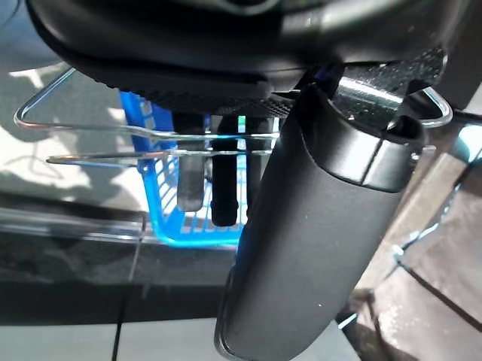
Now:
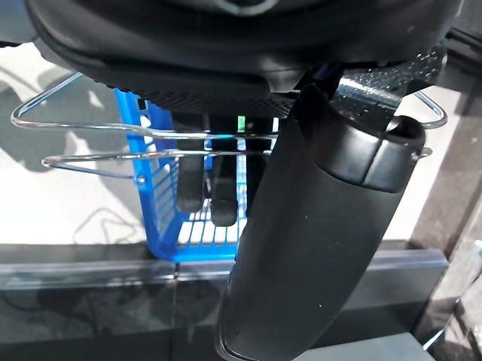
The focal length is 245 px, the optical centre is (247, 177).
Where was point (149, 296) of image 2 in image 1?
[113, 253]
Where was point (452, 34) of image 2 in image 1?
hidden
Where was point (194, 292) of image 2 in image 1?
[155, 255]
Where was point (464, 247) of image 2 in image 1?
[384, 249]
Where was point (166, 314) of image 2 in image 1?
[126, 271]
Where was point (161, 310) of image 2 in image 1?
[122, 266]
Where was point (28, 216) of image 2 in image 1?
out of view
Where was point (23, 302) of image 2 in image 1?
out of view
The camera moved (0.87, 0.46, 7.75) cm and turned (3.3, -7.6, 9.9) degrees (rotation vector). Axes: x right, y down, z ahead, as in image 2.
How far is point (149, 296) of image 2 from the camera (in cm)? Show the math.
Same point in image 1: (113, 253)
Lens distortion: small
With the camera's turn undone = (113, 253) rotated by (-3.3, 7.6, -9.9) degrees = (165, 282)
Disparity in x = 165 − 149 = 16 px
Pixels from centre = 165 − 247 = -82 px
Depth = (focal length × move right − pixels from centre × move ahead) ÷ disparity = (245 × 0.87 − (-82) × 7.75) ÷ 16 = (213.15 − (-635.5)) ÷ 16 = 848.65 ÷ 16 = 53.0 cm
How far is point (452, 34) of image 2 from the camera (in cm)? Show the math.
Same point in image 1: hidden, so can't triangulate
Estimated depth ≈ 47.0 cm
